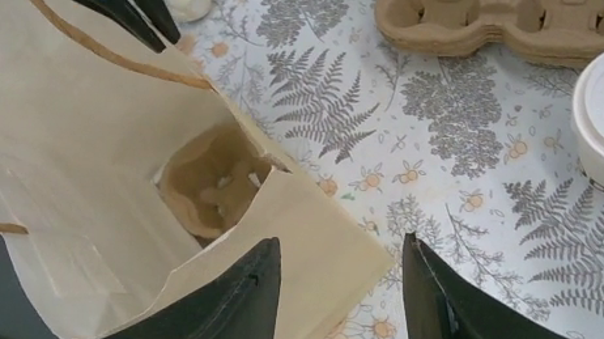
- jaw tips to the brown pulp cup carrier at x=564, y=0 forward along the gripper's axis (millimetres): 322
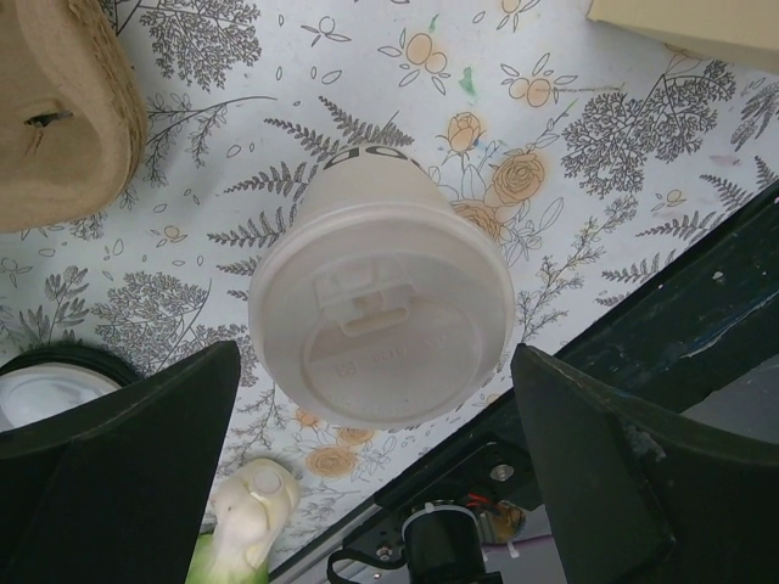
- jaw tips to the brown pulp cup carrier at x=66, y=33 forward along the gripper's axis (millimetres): 73
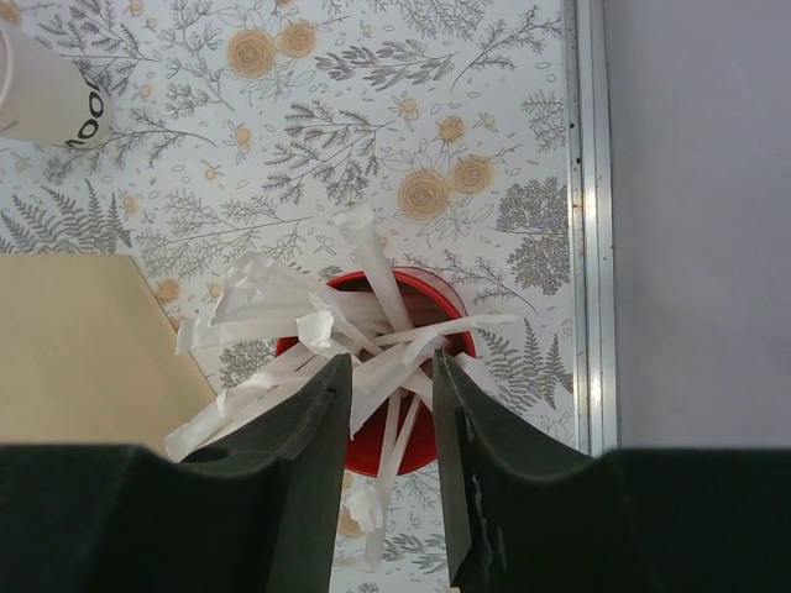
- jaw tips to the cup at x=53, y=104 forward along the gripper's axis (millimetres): 246
